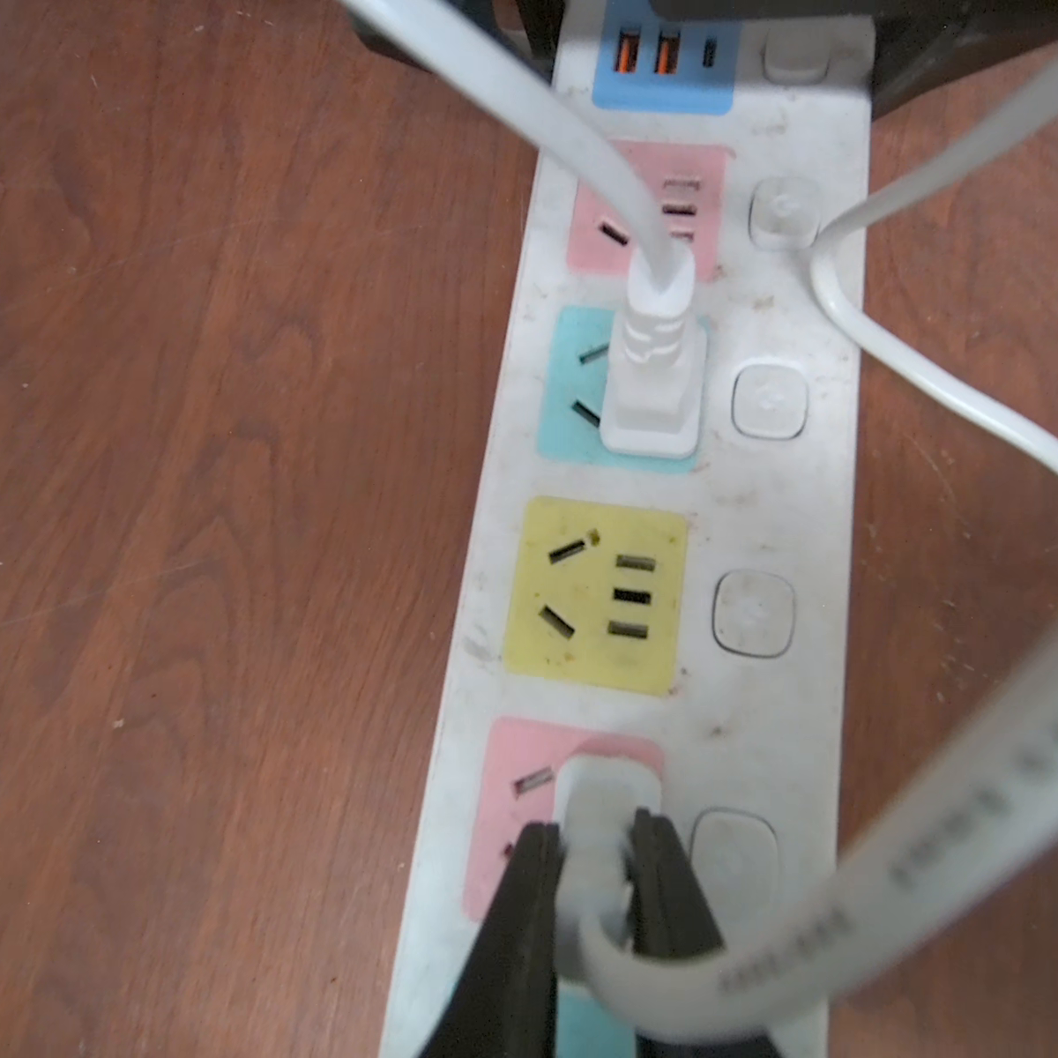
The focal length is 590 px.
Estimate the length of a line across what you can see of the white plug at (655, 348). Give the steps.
Actual size ≈ 2.0 cm
Edges: (610, 344), (705, 353)
Apparent size = √((705 − 610)² + (353 − 344)²) = 95 px
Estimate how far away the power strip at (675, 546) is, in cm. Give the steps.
Actual size ≈ 7.8 cm
Edges: (475, 513), (848, 575)
Apparent size = √((848 − 475)² + (575 − 513)²) = 378 px
Distance = focal length × actual size / apparent size = 590 × 7.8 / 378 = 12.2 cm
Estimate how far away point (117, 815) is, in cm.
14.7
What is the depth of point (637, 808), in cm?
9.6
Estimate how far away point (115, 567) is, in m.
0.16
